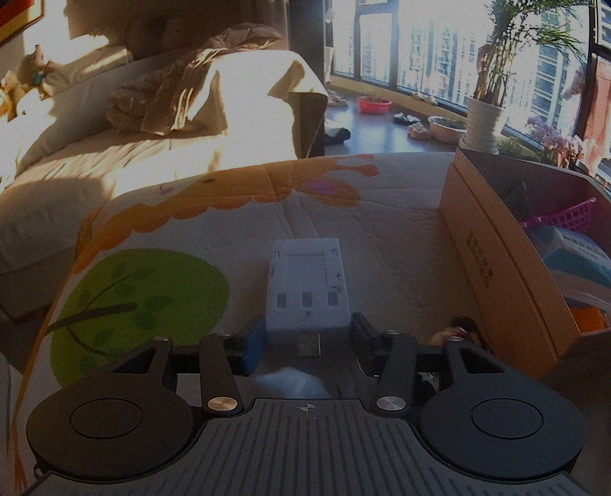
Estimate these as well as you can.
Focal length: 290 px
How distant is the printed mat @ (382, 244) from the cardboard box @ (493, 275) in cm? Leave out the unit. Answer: 9.4
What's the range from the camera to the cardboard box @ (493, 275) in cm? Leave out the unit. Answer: 15.7
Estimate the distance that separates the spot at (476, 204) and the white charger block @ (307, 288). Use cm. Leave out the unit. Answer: 14.0
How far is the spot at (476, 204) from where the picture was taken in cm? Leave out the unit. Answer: 18.3
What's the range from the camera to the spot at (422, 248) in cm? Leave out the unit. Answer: 22.1
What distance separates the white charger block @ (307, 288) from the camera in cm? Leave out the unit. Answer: 15.2
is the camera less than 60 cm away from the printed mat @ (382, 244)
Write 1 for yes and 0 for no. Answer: 1
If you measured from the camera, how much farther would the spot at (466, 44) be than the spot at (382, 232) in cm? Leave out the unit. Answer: 150.0
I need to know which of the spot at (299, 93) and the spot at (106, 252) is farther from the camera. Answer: spot at (299, 93)
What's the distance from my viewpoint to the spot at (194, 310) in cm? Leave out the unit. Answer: 18.2
